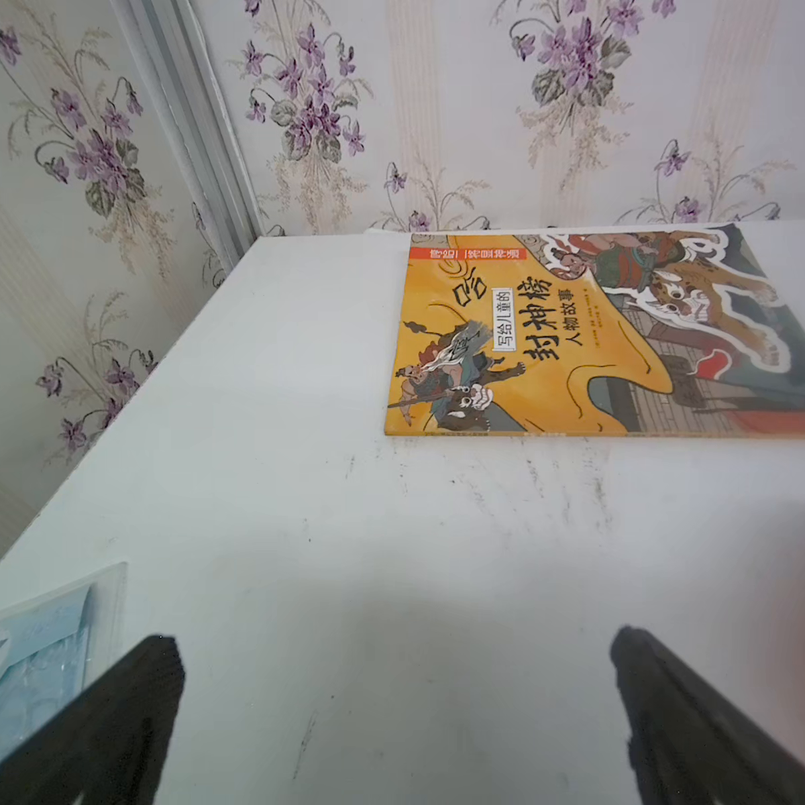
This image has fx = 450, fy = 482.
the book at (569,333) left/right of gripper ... Right
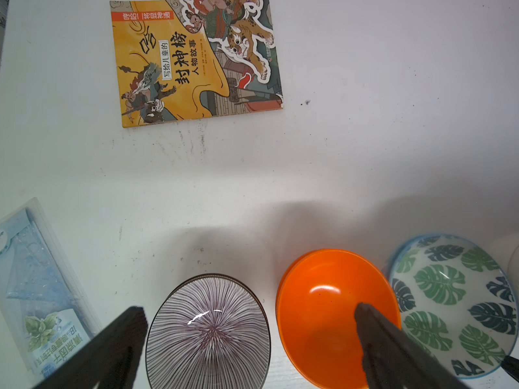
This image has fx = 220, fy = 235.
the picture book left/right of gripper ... Left
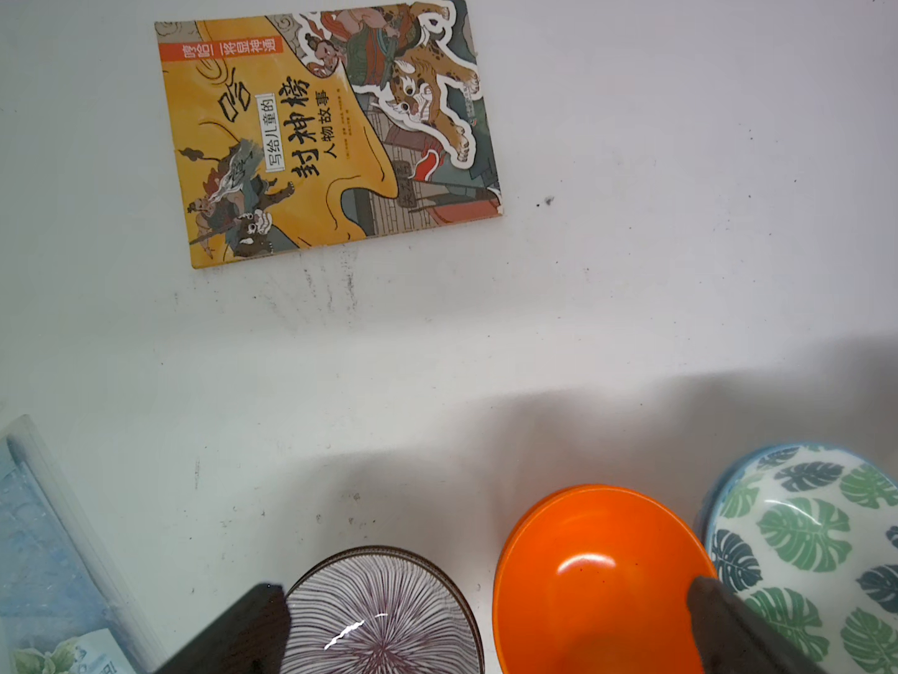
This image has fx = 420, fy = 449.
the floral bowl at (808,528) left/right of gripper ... Right
